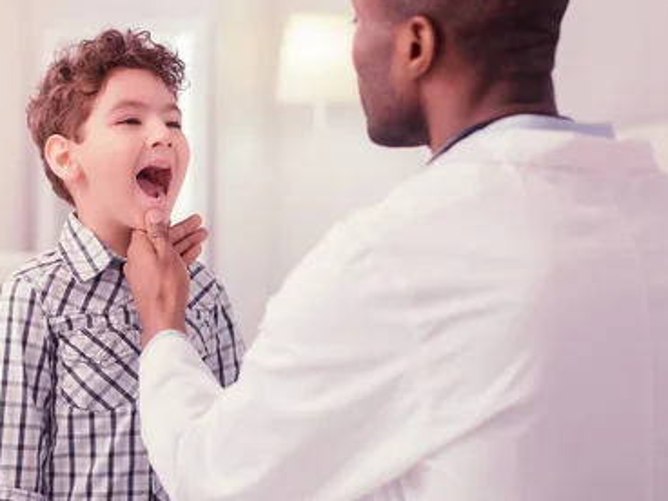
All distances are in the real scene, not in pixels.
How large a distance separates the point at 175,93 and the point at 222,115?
7.67ft

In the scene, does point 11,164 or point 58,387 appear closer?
point 58,387

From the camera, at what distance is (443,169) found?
92 cm

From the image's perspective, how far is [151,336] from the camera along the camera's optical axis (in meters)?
1.09

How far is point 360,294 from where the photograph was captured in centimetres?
88

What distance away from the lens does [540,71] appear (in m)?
0.96

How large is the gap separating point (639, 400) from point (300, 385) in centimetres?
23

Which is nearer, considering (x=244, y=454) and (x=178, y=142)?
(x=244, y=454)

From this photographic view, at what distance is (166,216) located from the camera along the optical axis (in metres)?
1.29

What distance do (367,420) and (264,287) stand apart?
286 centimetres

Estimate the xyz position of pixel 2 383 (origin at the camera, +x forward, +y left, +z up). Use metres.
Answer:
(1.18, 0.31, -0.13)

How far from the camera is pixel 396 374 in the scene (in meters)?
0.89

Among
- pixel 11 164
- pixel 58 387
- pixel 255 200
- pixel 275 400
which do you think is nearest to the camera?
pixel 275 400

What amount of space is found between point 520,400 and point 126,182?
1.87 feet

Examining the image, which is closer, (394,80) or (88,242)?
(394,80)

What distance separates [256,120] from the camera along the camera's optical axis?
12.4ft

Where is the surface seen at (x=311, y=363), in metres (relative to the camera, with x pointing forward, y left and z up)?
(0.89, 0.02, -0.08)

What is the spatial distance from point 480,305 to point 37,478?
53cm

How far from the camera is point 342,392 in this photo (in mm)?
888

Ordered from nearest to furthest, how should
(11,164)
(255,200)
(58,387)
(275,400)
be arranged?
(275,400)
(58,387)
(255,200)
(11,164)

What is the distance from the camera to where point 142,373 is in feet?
3.39

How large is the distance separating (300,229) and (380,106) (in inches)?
130

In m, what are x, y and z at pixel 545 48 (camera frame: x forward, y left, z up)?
(0.96, -0.16, 0.15)
